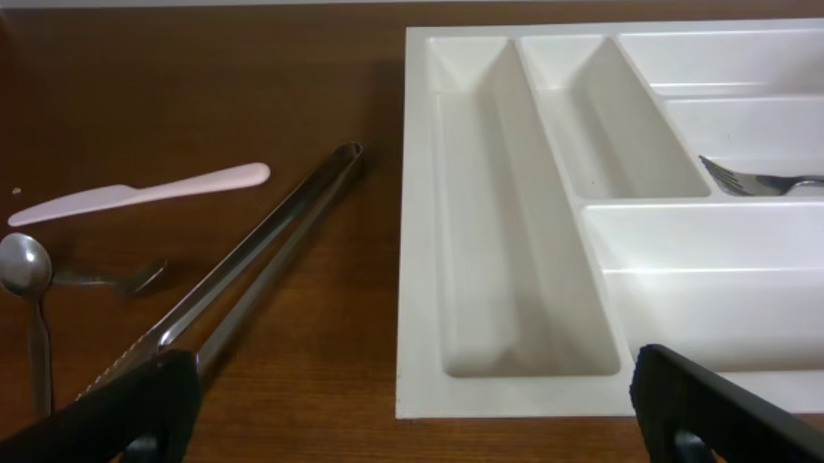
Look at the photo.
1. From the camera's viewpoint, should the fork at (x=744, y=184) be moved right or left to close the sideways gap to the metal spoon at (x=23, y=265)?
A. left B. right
A.
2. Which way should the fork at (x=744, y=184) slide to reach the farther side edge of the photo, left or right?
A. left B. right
A.
